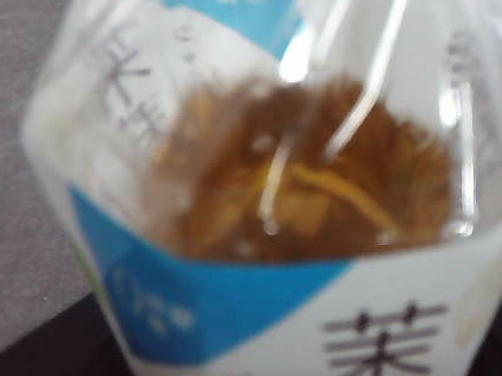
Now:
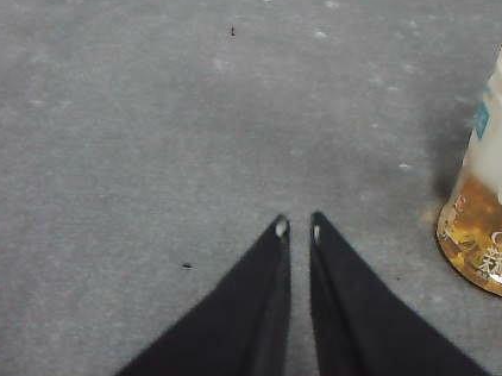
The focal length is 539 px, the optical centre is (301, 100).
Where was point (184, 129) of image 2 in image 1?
out of view
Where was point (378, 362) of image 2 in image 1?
on the gripper
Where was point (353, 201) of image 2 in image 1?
out of view
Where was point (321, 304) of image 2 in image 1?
on the gripper
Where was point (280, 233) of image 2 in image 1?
on the gripper
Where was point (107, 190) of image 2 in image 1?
out of view
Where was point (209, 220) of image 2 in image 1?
out of view
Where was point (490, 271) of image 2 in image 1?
out of view
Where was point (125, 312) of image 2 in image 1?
out of view
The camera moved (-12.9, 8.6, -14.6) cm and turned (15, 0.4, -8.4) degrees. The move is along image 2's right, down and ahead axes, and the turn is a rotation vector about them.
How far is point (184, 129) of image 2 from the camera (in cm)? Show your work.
Same point in image 1: out of view, so can't triangulate
Depth ≈ 33.8 cm
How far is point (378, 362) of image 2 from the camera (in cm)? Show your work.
Same point in image 1: it moves with the camera, so can't triangulate
Depth ≈ 6.9 cm
